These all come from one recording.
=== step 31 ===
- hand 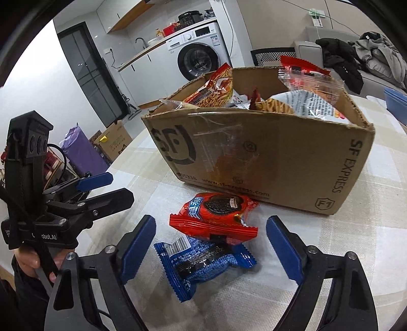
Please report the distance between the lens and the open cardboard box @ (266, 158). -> 5 in from the camera.
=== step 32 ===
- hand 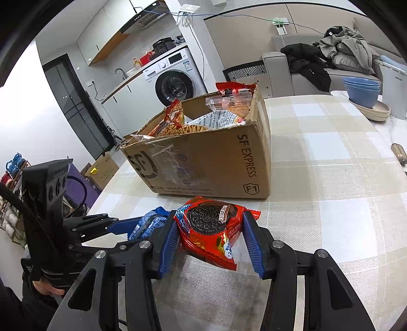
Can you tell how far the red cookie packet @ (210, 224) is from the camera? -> Close to 4 in.
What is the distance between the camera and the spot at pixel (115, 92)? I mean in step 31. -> That's 83 in.
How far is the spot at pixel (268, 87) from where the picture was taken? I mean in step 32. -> About 70 in from the camera.
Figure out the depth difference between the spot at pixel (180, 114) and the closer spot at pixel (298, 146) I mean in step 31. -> About 1 in further away.
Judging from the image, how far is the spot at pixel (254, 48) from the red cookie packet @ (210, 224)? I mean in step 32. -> Best guess: 96 in.
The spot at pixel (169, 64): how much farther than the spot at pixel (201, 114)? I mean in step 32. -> I'd say 46 in.
